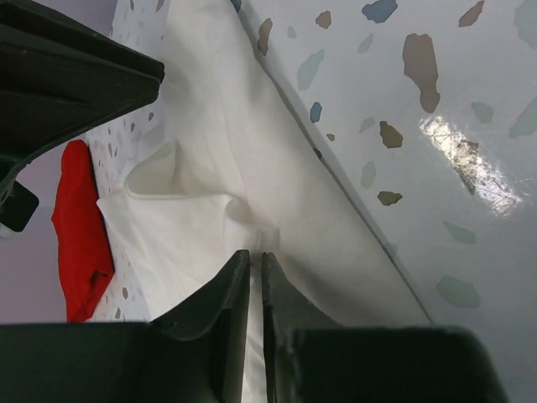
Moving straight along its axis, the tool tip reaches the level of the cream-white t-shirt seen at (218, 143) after 0.072m.
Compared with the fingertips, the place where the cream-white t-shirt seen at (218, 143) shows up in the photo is higher.
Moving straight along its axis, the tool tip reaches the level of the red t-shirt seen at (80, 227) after 0.175m.
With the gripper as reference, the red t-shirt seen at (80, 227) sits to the left.
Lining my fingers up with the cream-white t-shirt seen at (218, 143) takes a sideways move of 0.023m left.
